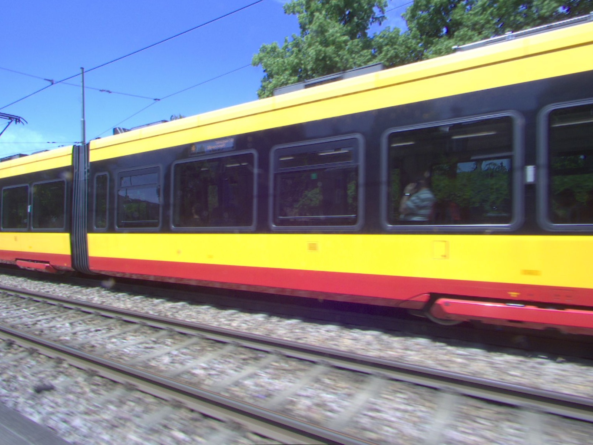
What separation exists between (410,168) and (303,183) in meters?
1.56

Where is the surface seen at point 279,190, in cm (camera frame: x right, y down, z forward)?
(-27, -47, 560)

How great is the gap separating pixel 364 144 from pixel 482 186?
1548 millimetres

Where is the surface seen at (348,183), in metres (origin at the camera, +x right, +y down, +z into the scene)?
(1.05, -0.75, 7.35)

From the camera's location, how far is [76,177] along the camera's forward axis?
8.79 m

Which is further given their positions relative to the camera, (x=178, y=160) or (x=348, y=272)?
(x=178, y=160)

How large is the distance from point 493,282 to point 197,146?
5.09 metres

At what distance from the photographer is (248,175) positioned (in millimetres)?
8821

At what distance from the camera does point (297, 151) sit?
5.47 metres

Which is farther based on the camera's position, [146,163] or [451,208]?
[146,163]

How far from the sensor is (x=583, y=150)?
12.2 feet

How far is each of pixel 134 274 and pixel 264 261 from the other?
3.43m

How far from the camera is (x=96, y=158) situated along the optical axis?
8.41 meters

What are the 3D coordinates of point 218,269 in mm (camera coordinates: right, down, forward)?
(-1350, 790, 6277)

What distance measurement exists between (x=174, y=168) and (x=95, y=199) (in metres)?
2.78

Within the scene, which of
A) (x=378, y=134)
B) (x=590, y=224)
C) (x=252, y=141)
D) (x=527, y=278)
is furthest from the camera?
(x=252, y=141)

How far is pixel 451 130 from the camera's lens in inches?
168

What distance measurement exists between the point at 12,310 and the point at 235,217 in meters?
4.50

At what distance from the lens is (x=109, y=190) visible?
26.2 ft

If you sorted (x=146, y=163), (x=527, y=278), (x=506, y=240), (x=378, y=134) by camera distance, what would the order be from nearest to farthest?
(x=527, y=278)
(x=506, y=240)
(x=378, y=134)
(x=146, y=163)

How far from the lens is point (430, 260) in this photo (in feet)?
14.6

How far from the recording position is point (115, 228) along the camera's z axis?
7802 mm

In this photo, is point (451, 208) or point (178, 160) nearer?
point (451, 208)
